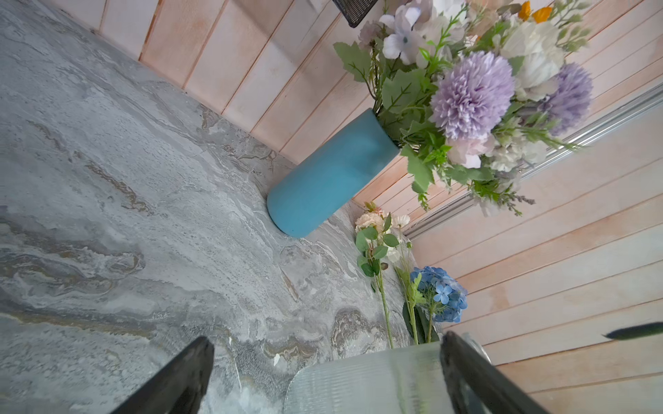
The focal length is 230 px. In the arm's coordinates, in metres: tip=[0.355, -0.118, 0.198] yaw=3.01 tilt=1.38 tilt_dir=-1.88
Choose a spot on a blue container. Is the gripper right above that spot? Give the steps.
Blue container: at (344, 164)
Spot straight below the gripper: below the image
Offset right in the image ≈ 0.064 m
Offset up in the image ≈ 0.241 m
Image right, in the arm's axes = (cos(yaw), sin(yaw)) = (cos(3.01), sin(3.01)) = (-0.991, 0.131)
Image up, in the arm's axes = (-sin(yaw), cos(yaw)) = (-0.131, -0.991)
Move = offset right × image right + offset up × image up = 0.064 × (-0.991, 0.131) + 0.241 × (-0.131, -0.991) = (-0.095, -0.230) m
New position = tip + move = (0.355, -0.118) + (-0.095, -0.230) = (0.260, -0.348) m
Distance to move = √((-0.095)² + (-0.230)²) = 0.249 m
Lined up (within 0.02 m)? 0.249 ≥ 0.02, so no
